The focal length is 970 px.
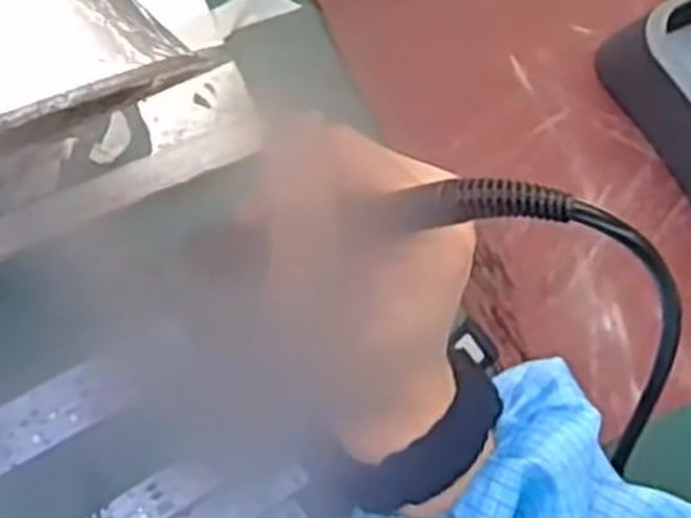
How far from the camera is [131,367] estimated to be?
1.347 feet

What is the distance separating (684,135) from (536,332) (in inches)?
4.78

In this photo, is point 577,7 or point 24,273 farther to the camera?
point 577,7

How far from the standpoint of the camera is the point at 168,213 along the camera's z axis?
42.9 cm

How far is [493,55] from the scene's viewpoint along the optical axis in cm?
48.2

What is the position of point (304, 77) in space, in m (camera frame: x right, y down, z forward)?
(-0.019, -0.086, 0.456)

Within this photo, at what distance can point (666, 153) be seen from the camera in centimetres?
47.8

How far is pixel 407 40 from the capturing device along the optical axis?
472mm

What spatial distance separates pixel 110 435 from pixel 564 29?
29.1 centimetres

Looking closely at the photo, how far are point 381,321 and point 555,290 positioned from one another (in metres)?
0.180

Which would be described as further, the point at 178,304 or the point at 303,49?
the point at 303,49

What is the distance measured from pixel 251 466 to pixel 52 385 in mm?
88

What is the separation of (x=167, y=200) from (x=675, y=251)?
23.4 centimetres

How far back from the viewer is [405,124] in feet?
1.503

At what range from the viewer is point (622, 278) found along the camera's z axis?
46.1 cm

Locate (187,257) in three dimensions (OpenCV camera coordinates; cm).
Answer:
(-6.9, -0.1, 42.4)

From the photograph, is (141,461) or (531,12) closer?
(141,461)

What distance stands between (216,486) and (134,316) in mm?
78

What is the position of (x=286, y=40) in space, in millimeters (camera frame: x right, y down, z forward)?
(-28, -105, 461)

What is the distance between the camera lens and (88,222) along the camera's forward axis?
1.388ft

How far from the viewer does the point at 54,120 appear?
15.77 inches
